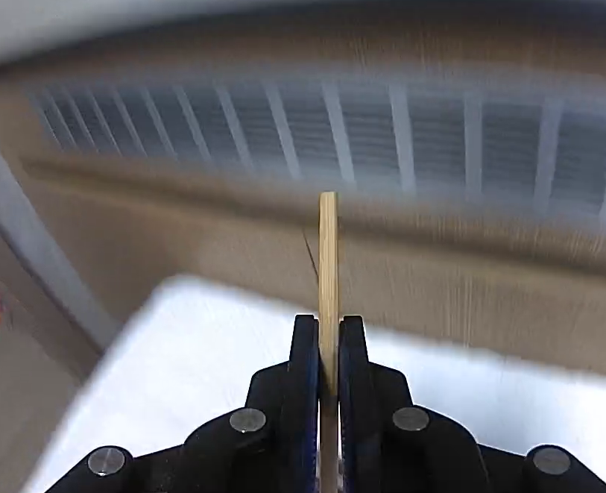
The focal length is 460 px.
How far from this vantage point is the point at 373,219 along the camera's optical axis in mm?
291

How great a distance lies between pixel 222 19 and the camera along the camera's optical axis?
0.761ft

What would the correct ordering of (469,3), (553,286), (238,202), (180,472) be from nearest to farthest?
(180,472) → (469,3) → (553,286) → (238,202)

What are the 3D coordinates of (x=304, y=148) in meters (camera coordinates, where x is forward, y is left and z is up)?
(0.273, -0.001, 0.059)

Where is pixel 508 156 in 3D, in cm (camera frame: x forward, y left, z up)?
(20.9, -10.2, 4.4)

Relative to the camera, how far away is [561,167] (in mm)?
197

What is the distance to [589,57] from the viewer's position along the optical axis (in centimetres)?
15.4

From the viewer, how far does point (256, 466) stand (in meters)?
0.08

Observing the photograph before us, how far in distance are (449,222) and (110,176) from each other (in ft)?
1.07

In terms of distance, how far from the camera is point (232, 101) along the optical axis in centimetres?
27.3

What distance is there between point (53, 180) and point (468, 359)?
505mm

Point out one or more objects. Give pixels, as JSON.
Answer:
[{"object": "thin wooden chopstick", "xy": [329, 271]}]

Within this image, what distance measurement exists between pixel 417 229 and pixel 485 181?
62mm

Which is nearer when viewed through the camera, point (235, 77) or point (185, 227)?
point (235, 77)

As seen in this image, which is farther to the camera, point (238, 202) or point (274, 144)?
point (238, 202)

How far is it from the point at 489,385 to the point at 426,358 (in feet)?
0.18

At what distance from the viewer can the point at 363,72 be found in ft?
0.71

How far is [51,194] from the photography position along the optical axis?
54.7cm
